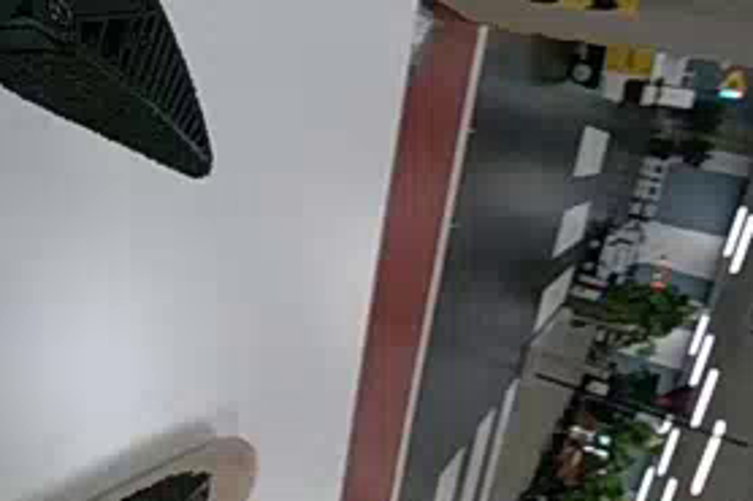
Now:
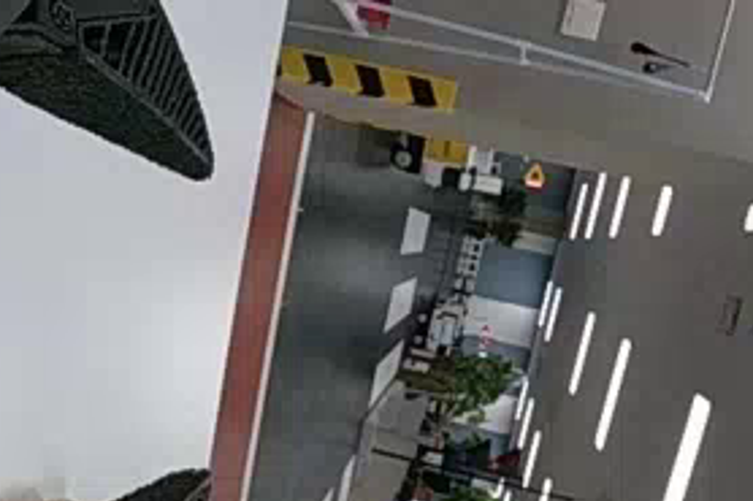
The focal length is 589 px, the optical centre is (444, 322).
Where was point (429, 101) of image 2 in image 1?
[609, 4]
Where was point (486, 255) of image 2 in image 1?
[669, 178]
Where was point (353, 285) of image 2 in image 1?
[522, 209]
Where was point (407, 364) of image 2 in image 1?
[576, 291]
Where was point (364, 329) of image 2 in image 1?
[531, 253]
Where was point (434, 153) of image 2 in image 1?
[616, 63]
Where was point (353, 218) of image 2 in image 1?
[525, 138]
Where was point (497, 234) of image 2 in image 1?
[683, 154]
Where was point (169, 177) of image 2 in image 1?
[309, 100]
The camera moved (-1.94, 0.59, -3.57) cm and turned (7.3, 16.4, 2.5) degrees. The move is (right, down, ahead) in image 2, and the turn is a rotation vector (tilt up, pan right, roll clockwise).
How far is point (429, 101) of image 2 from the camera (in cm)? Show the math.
Same point in image 1: (609, 4)
Lens distortion: small
Without the rotation = (609, 4) rotated by (-7.3, -16.4, -2.5) degrees = (421, 101)
Disparity in x = 421 - 429 = -8 px, too small to triangulate
Estimated depth ≈ 203.6 cm
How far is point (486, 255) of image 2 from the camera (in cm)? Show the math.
Same point in image 1: (669, 178)
Lens distortion: small
Without the rotation = (669, 178) rotated by (-7.3, -16.4, -2.5) degrees = (483, 257)
Disparity in x = 483 - 486 = -3 px, too small to triangulate
Estimated depth ≈ 1082.8 cm
